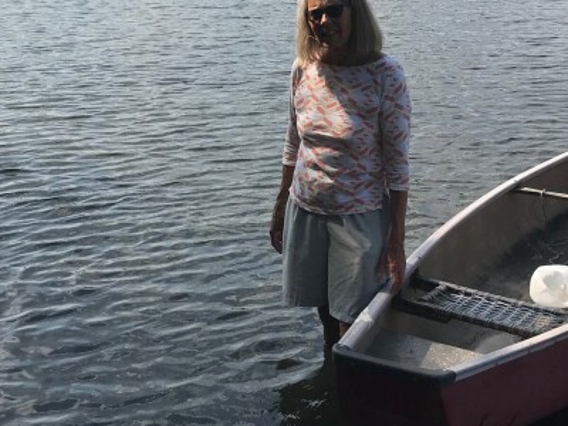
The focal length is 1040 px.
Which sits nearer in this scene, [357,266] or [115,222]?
[357,266]

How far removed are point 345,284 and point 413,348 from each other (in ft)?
2.43

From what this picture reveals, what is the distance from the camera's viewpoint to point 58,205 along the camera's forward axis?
12977 mm

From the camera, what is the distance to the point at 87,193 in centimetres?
1347

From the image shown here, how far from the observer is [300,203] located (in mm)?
6869

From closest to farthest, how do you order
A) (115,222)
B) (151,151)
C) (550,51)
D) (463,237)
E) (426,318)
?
1. (426,318)
2. (463,237)
3. (115,222)
4. (151,151)
5. (550,51)

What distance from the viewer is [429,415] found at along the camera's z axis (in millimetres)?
6462

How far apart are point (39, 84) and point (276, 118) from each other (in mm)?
5539

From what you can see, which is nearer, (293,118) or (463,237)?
(293,118)

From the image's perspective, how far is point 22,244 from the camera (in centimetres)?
1155

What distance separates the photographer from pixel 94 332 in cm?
947

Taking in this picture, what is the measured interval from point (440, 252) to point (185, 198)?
528cm

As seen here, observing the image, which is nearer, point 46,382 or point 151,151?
point 46,382

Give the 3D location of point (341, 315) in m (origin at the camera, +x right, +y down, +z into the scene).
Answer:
(0.38, 0.69, 7.05)

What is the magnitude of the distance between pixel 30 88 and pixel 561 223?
489 inches

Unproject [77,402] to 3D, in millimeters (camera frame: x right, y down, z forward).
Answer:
(-1639, 1497, 8284)

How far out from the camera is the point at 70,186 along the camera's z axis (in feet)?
45.2

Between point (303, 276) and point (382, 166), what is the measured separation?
3.26ft

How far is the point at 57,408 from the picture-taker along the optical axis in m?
8.20

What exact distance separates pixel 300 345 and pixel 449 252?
1544 mm

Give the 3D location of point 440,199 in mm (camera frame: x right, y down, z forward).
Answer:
(2015, -181, 13441)

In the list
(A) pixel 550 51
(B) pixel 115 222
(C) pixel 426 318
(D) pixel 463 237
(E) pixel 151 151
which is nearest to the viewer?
(C) pixel 426 318

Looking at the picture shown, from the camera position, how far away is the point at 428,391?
634cm
